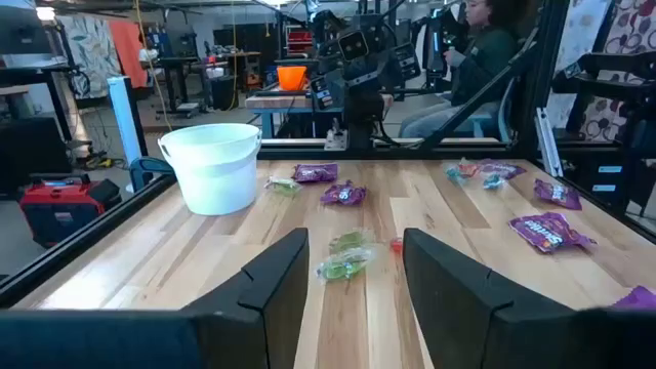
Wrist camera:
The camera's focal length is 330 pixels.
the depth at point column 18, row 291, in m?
0.35 m
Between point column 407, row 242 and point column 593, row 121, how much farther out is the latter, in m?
2.60 m
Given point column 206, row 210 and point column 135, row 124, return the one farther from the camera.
point column 135, row 124
